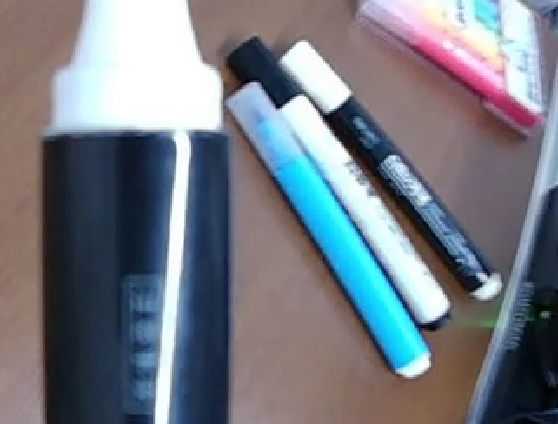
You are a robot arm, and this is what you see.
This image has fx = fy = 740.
How far is the black pen @ (136,357) from where the picture was taken?
About 51 mm
depth from camera for the spot at pixel (244,209)
About 278 mm
Please determine how far apart the spot at pixel (515,268) and the black pen @ (136,357) are.
About 336 mm
Which one is closer to the lens, the spot at pixel (279,230) or the spot at pixel (32,294), in this image?
The spot at pixel (32,294)
Let me know the depth of the spot at pixel (30,254).
About 224 mm
What depth does the camera see the spot at pixel (398,61) at?
About 366 mm
